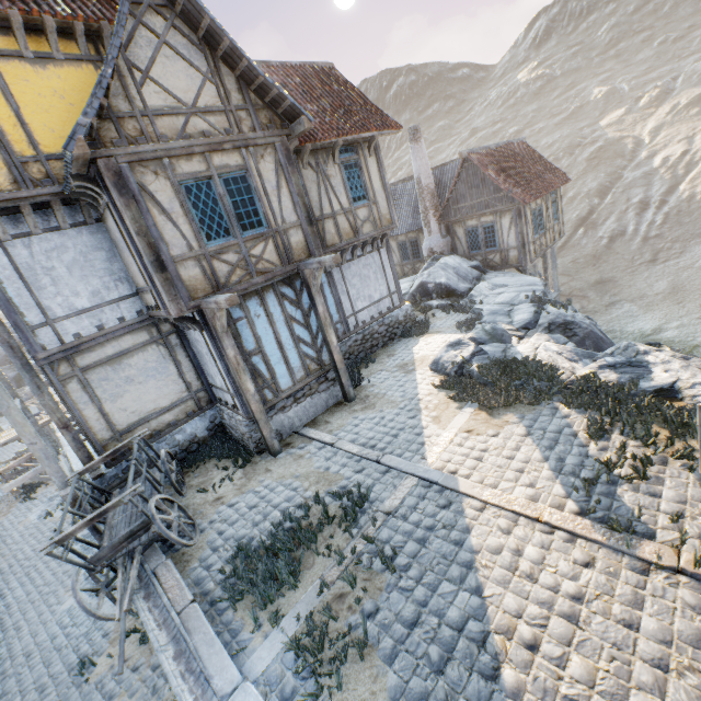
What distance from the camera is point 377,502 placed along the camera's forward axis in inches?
250

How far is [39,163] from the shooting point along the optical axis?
701cm

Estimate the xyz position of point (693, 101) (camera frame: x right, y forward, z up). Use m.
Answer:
(42.46, 43.34, 30.81)

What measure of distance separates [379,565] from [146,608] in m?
3.89

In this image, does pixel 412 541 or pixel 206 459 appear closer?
pixel 412 541

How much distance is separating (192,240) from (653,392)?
9.42 metres

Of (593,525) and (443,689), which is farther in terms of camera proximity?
(593,525)

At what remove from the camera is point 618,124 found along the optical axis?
49844mm

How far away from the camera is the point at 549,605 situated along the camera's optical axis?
411cm

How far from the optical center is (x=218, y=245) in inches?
303

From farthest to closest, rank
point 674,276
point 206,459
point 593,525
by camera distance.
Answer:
point 674,276, point 206,459, point 593,525

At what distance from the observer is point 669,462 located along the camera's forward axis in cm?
535

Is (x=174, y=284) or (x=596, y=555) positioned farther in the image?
(x=174, y=284)

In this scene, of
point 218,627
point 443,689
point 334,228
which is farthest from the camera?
point 334,228

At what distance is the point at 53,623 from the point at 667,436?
1495 cm

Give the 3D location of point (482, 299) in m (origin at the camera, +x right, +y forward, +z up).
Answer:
(5.23, 13.90, 2.02)

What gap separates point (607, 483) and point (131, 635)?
1003 cm

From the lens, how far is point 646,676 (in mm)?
3352

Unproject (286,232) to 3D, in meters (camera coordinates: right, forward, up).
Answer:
(-1.59, 8.70, 2.92)

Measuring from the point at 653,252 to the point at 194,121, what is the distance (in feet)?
131

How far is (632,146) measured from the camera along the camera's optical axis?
144 ft

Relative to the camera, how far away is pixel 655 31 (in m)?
65.1

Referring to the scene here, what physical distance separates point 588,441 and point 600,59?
96.2 meters
